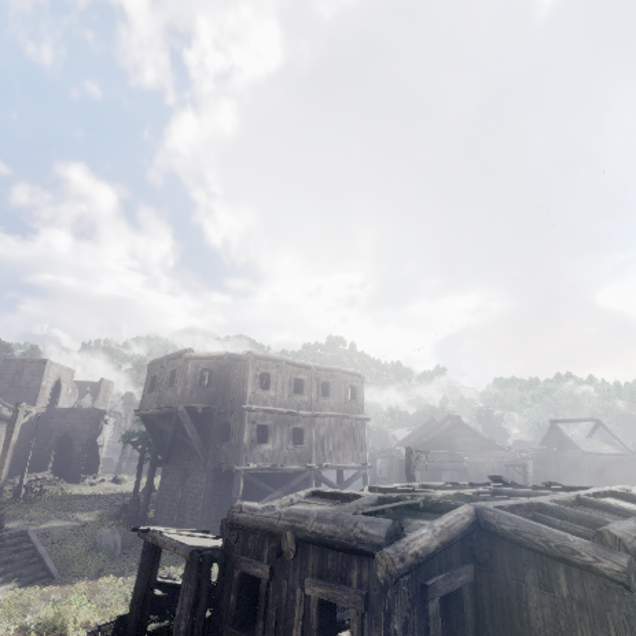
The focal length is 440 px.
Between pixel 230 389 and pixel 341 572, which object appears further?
pixel 230 389

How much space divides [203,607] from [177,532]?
2.20 m

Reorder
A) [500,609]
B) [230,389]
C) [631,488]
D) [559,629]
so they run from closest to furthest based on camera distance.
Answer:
[559,629] < [500,609] < [631,488] < [230,389]

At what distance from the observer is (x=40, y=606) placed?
1468 cm

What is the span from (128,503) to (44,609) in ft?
63.1

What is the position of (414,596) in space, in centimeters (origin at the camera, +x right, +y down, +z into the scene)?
(142, 400, 651)

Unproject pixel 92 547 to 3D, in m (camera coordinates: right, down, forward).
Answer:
(-10.95, 11.31, 23.46)

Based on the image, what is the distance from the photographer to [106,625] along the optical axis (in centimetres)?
1291

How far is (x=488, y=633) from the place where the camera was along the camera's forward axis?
726 centimetres

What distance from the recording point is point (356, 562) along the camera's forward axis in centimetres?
693

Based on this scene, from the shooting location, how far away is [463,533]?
7491mm

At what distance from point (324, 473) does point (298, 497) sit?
5355 cm

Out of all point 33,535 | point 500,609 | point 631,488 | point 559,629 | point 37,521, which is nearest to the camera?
point 559,629

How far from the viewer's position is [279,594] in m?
8.01

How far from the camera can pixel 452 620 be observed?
23.5 ft

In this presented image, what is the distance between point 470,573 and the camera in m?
7.32

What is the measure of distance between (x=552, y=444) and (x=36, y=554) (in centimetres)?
4442

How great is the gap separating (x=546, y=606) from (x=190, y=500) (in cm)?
2054

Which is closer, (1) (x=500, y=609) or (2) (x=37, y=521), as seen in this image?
(1) (x=500, y=609)

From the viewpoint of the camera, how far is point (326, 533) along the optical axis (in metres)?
7.43

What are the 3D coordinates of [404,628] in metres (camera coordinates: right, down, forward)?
(1.20, 4.17, 6.15)

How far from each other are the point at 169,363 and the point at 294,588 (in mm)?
19410

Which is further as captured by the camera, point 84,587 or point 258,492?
point 258,492
